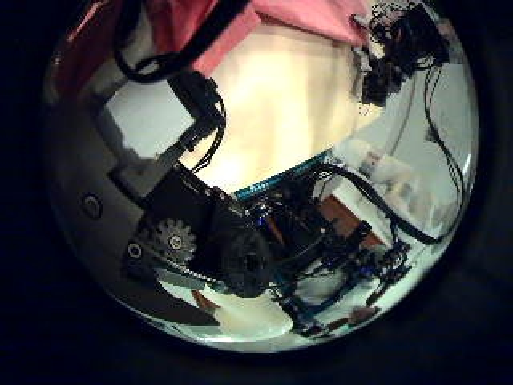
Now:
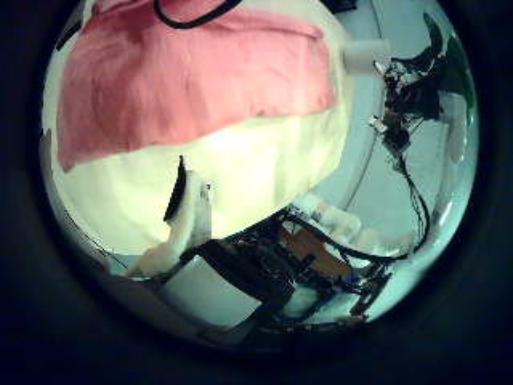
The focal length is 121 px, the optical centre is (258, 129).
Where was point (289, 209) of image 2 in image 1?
[328, 160]
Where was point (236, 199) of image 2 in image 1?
[257, 102]
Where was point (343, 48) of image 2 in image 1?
out of view
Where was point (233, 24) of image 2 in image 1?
out of view
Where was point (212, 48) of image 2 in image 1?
out of view
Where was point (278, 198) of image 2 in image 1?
[323, 127]
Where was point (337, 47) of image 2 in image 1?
out of view
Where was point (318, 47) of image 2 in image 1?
out of view
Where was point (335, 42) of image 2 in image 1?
out of view
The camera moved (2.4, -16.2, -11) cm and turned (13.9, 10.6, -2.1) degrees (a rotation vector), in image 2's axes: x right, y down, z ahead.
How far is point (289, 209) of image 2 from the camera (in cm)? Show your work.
Match in image 1: (328, 160)
Lens distortion: too large to triangulate
Estimated depth: about 50.0 cm
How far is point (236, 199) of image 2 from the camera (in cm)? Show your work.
Match in image 1: (257, 102)
Lens distortion: too large to triangulate
Estimated depth: about 25.8 cm
